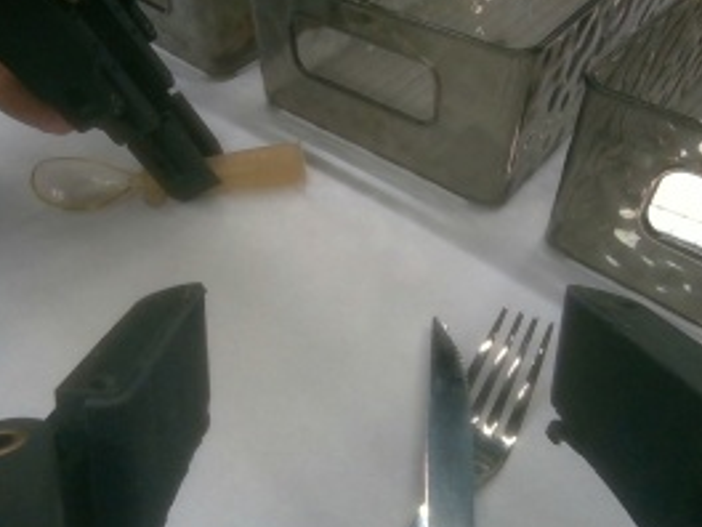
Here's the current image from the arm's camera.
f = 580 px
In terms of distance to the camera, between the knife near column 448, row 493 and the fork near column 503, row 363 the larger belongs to the fork.
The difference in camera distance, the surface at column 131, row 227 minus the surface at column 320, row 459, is 0.077 meters.
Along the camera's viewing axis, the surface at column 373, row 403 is 0.201 meters out.
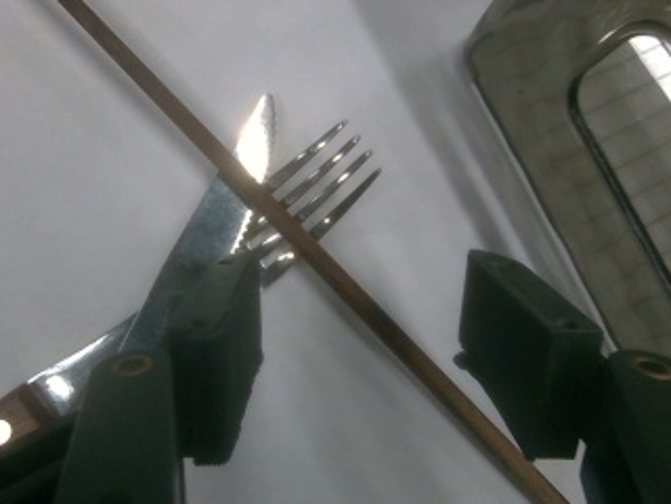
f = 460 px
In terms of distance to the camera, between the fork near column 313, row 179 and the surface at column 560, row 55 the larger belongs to the fork near column 313, row 179.
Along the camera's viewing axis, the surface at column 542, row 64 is 0.117 meters out.
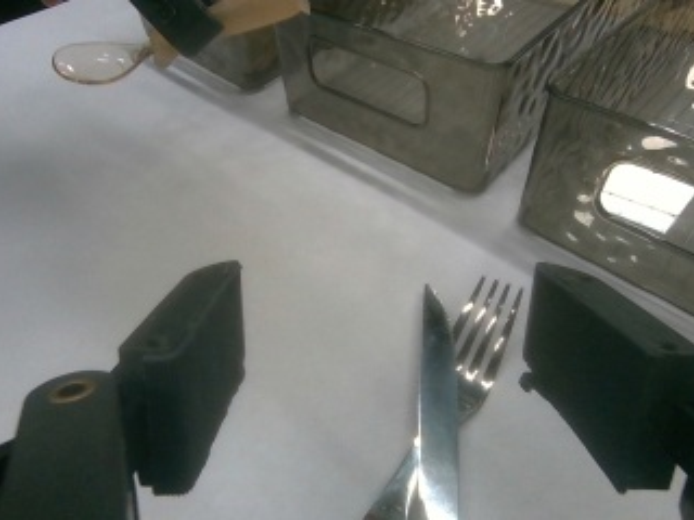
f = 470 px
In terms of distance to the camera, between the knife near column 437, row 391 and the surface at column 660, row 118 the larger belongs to the surface at column 660, row 118.
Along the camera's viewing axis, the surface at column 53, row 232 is 0.262 meters out.
